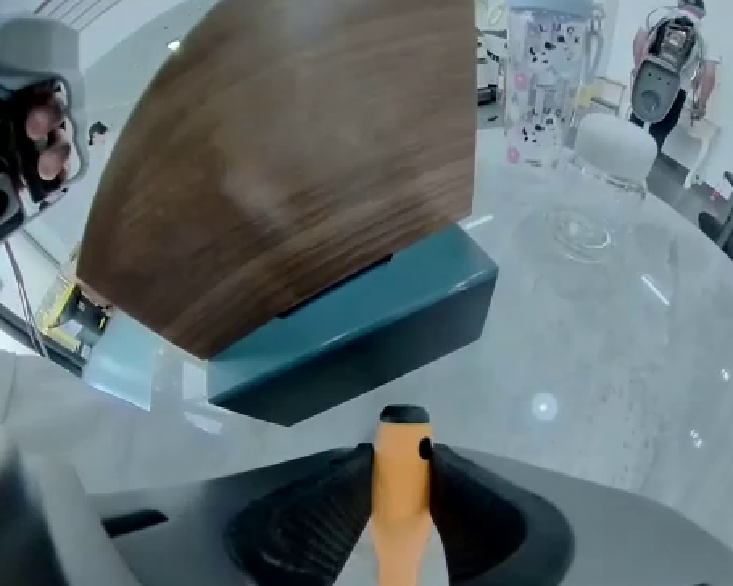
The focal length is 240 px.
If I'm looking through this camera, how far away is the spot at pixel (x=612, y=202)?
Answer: 20.1 cm.
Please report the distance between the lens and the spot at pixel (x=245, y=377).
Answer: 10.1 cm.
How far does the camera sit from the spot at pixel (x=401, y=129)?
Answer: 8.0 cm.
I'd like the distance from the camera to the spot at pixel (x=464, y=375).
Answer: 14.3 cm.
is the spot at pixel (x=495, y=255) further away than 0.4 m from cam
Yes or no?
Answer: No.
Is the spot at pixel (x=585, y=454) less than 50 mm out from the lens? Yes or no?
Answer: No.
